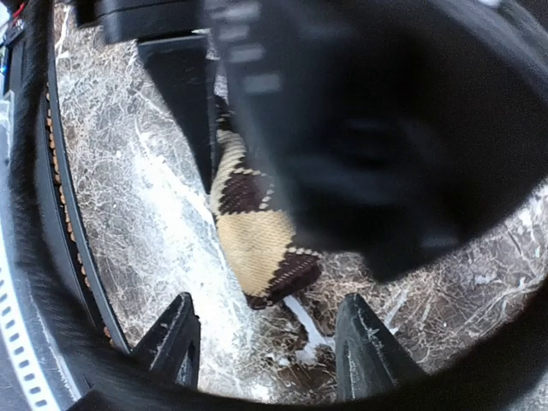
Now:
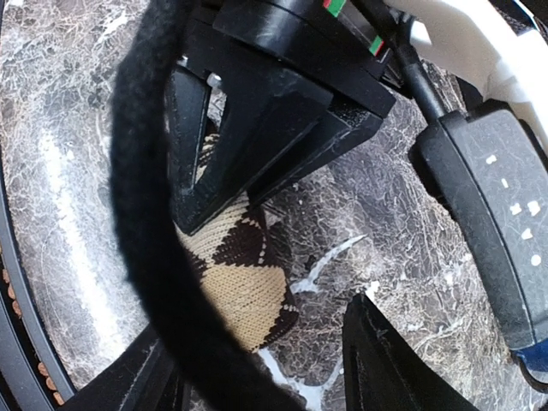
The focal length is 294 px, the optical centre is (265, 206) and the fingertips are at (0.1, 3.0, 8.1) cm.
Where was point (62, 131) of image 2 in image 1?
[110, 138]
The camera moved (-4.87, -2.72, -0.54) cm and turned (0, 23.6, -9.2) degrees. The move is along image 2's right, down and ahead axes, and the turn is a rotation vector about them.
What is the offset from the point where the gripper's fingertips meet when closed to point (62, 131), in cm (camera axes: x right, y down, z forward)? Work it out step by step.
In image 1: (110, 138)
Lens distortion: too large to triangulate
Estimated depth ≈ 12.6 cm
Right of the camera ≈ -10.7 cm
Down from the camera ≈ -4.0 cm
Offset = (right, down, depth) - fingertips = (-10.7, -4.0, 12.6) - (0.1, 3.0, 8.1) = (-10.8, -7.0, 4.5) cm
Between the fingers? no
